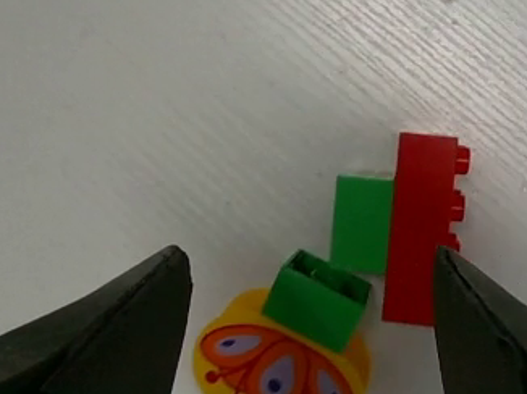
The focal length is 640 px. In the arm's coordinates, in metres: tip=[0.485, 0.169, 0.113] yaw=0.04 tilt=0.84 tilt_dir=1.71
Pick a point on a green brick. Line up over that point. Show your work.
Green brick: pixel (316, 301)
Where the gripper would land: (338, 230)
Offset right in the picture ≈ -0.008 m
Offset up in the picture ≈ -0.025 m
Picture right, in the arm's axes = (cos(yaw), sin(yaw)) = (cos(0.04), sin(0.04)) = (0.999, 0.040)
Picture up, in the arm's axes = (-sin(yaw), cos(yaw)) = (-0.040, 0.999)
Move = offset right × picture right + offset up × picture up = -0.008 × (0.999, 0.040) + (-0.025) × (-0.040, 0.999) = (-0.007, -0.025) m
New position = tip + move = (0.485, 0.169) + (-0.007, -0.025) = (0.478, 0.144) m
Distance to move = √((-0.007)² + (-0.025)²) = 0.026 m
Lined up before the move (within 0.02 m)? 0.026 ≥ 0.02, so no
